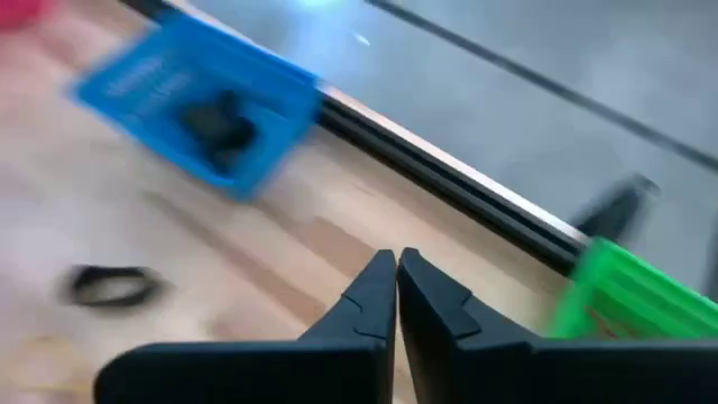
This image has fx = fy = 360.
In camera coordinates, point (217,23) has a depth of 14.8 inches.
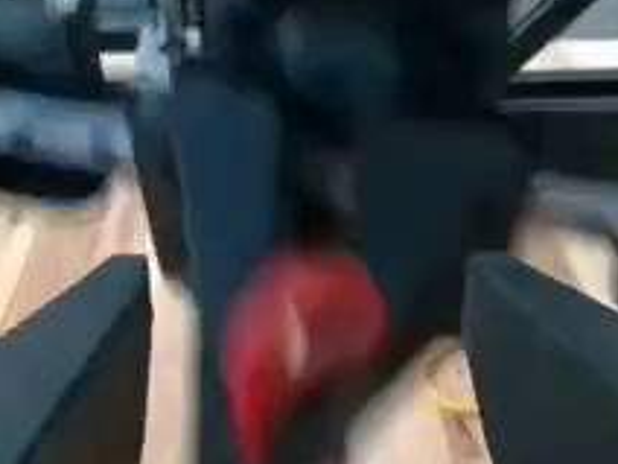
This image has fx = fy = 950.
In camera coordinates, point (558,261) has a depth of 20.5 inches.
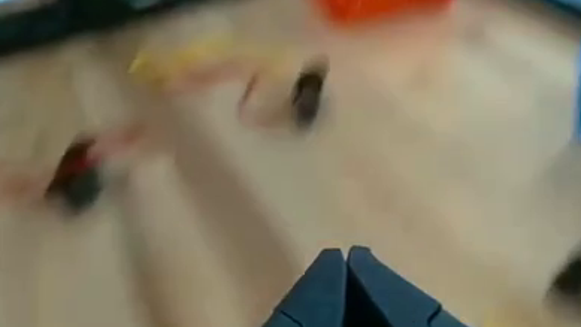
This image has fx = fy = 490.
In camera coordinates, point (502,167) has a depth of 11.9 inches.
